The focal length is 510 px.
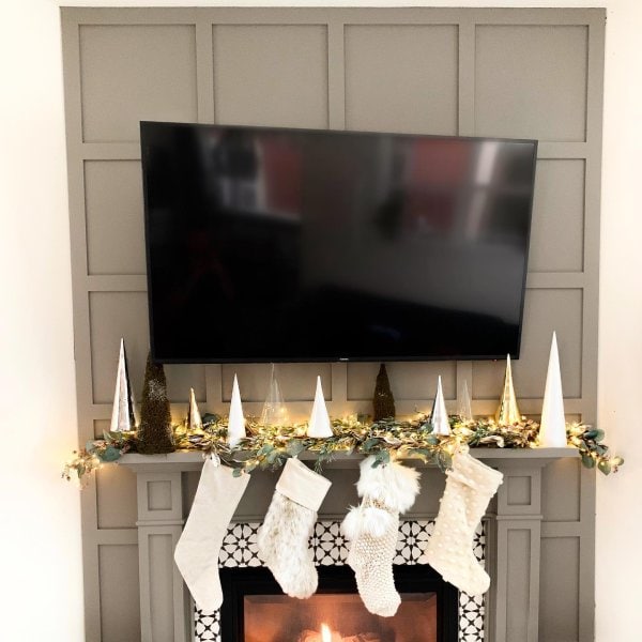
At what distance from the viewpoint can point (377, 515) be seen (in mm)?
1807

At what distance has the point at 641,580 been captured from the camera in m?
1.93

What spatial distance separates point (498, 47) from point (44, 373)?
210 centimetres

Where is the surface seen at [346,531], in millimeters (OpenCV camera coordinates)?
(91, 759, 1843)

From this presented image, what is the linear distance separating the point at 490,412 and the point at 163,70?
1807 millimetres

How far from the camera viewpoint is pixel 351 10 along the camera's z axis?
1901 mm

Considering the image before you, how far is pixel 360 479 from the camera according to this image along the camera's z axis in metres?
1.85

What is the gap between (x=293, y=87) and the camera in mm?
1921

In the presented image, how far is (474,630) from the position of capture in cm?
204

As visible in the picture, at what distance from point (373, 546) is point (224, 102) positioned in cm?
172

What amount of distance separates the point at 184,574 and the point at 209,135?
5.13 ft

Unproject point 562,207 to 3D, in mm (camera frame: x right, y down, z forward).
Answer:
(936, -442, 1979)

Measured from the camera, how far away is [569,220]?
1.98 m

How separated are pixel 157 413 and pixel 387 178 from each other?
3.82ft

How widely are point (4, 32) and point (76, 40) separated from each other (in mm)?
229

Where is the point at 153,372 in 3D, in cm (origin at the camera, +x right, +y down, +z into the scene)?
(-60, 19, 183)

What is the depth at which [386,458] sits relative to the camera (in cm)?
176

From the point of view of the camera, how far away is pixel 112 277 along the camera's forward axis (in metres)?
1.93
